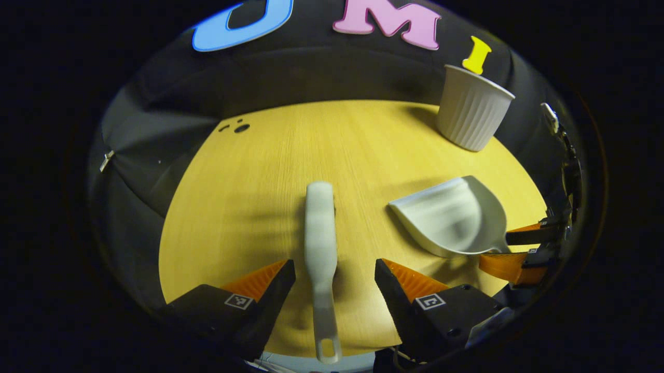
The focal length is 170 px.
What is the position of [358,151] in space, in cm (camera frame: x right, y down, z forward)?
(5.3, -8.4, 31.2)

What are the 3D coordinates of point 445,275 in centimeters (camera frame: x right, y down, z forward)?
(15.2, 13.0, 15.2)

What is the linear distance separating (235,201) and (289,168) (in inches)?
4.64

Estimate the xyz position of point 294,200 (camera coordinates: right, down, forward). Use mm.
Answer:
(-55, 19, 245)

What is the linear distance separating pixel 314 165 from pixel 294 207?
0.101m

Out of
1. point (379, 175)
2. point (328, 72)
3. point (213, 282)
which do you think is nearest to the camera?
point (213, 282)

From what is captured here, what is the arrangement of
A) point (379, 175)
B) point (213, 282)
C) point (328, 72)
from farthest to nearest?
point (328, 72)
point (379, 175)
point (213, 282)

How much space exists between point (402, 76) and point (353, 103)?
0.222 metres

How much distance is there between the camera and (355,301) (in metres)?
0.149

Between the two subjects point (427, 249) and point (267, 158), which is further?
point (267, 158)

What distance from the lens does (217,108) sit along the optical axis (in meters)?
0.418

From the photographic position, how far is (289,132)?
0.370 m

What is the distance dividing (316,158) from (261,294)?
10.57 inches

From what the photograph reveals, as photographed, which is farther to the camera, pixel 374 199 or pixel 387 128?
pixel 387 128

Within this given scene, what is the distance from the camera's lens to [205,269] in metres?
0.164

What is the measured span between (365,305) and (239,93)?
66.5cm

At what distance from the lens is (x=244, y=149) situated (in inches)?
13.46

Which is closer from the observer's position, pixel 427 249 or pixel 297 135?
pixel 427 249

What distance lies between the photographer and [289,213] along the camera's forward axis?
0.757 ft

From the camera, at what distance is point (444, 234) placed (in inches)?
7.42

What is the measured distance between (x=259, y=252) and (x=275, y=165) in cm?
18.2

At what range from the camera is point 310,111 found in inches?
17.55

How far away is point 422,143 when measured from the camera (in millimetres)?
331
